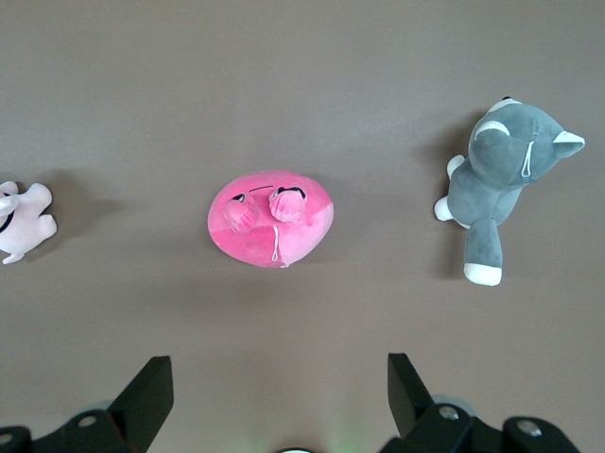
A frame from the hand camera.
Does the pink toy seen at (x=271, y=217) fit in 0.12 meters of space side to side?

No

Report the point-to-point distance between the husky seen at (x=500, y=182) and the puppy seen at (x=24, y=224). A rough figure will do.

The distance from the husky seen at (x=500, y=182) to the puppy seen at (x=24, y=224) is 0.73 meters.

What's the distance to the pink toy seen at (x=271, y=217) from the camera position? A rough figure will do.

The depth of the pink toy seen at (x=271, y=217) is 0.48 meters.

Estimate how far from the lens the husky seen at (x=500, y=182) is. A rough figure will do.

The z-distance from the camera to the husky seen at (x=500, y=182) is 0.51 meters.

